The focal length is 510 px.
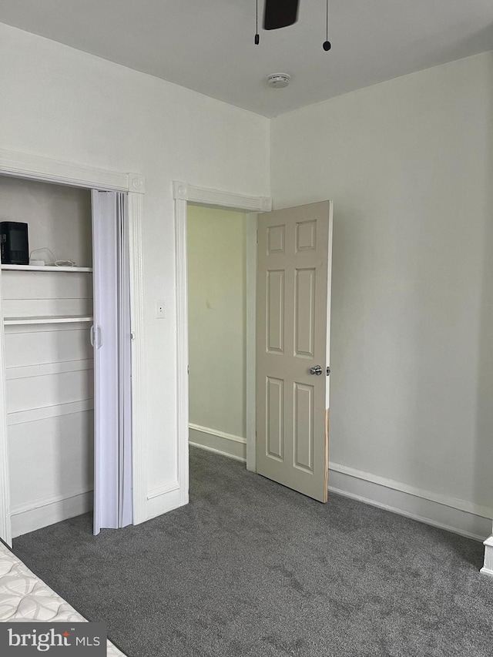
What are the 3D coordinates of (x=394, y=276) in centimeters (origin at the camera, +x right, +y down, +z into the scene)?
(98, -35, 341)

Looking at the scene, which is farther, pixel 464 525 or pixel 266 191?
pixel 266 191

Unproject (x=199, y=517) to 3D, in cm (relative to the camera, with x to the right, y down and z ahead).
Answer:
(-31, 125, 338)

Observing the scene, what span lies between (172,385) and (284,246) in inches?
50.9

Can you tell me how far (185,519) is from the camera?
336cm

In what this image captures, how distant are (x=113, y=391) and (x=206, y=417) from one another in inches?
68.7

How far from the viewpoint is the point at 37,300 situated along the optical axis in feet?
10.6

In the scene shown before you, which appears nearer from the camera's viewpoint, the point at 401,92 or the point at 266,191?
the point at 401,92

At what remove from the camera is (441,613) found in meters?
2.36

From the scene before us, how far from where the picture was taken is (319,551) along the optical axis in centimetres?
293

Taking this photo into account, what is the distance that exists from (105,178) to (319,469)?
2378 mm

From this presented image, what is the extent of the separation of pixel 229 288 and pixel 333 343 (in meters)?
1.17

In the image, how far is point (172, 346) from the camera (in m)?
3.49

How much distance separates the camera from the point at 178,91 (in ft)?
11.2

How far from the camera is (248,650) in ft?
6.96

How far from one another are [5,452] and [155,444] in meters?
0.99

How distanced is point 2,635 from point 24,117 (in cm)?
242

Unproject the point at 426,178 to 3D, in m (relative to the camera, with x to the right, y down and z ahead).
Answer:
(1.13, -0.94, 3.22)

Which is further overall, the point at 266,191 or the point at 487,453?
the point at 266,191

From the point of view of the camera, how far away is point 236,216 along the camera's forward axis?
4406 mm

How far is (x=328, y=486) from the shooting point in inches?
152
